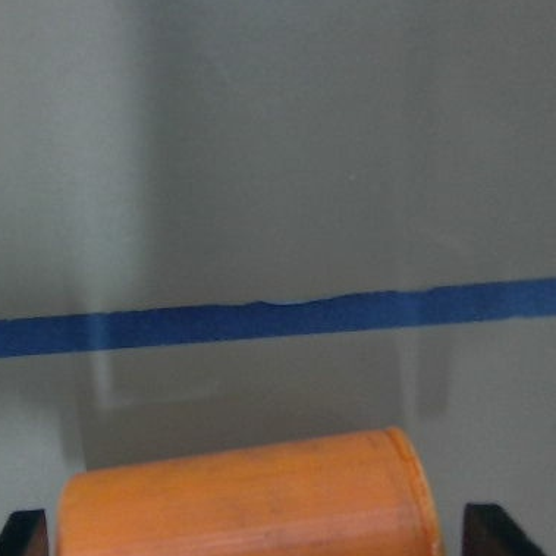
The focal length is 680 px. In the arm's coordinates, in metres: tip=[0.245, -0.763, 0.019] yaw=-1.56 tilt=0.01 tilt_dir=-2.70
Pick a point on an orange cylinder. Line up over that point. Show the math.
Orange cylinder: pixel (251, 542)
Going straight down, the gripper lands at: (248, 522)
Error right in the picture ≈ 0.000 m
Error up in the picture ≈ 0.004 m
Picture right, in the arm's axes = (cos(yaw), sin(yaw)) = (cos(-1.56), sin(-1.56)) = (0.011, -1.000)
Picture up, in the arm's axes = (-sin(yaw), cos(yaw)) = (1.000, 0.011)
Move = error right * picture right + error up * picture up = 0.000 * (0.011, -1.000) + 0.004 * (1.000, 0.011) = (0.004, 0.000) m
New position = tip + move = (0.245, -0.763) + (0.004, 0.000) = (0.249, -0.763) m
Distance to move = sqrt(0.004^2 + 0.000^2) = 0.004 m
Lined up already (within 0.02 m)? 0.004 < 0.02, so yes
